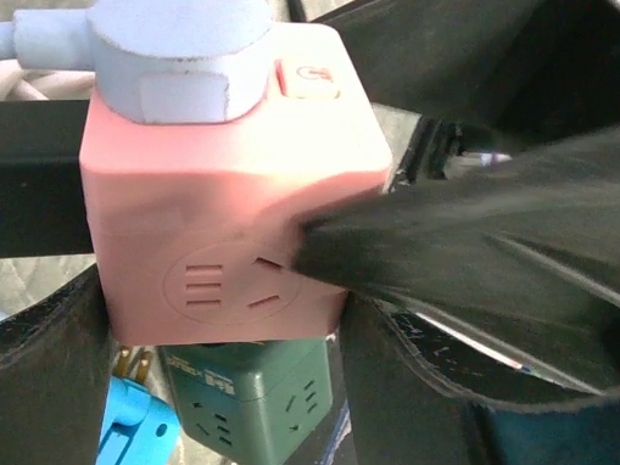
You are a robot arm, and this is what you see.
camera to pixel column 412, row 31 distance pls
0.142 metres
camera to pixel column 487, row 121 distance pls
0.173 metres
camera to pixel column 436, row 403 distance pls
0.072 metres
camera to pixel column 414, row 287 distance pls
0.105 metres
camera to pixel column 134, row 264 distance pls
0.105 metres
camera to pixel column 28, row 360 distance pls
0.081 metres
